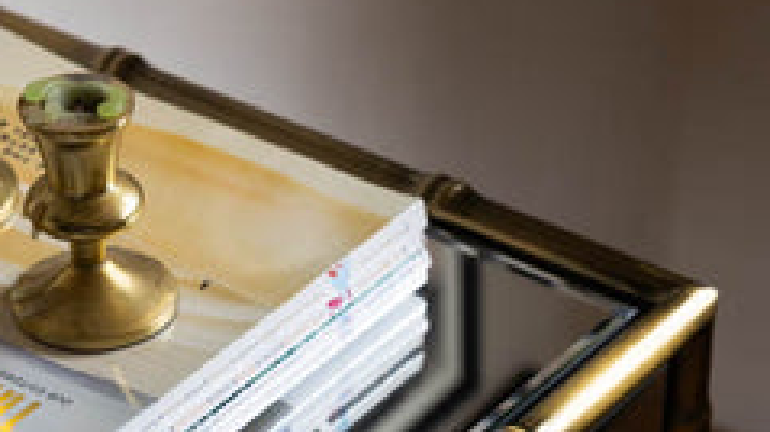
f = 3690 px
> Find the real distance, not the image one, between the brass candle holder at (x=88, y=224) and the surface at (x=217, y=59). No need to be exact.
0.5 meters.
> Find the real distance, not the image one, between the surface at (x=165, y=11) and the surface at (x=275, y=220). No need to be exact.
0.4 meters.
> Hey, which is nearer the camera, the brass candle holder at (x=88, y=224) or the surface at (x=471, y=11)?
The brass candle holder at (x=88, y=224).
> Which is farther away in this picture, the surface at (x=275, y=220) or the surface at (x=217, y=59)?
The surface at (x=217, y=59).
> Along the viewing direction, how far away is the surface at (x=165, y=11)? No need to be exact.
1.6 meters.
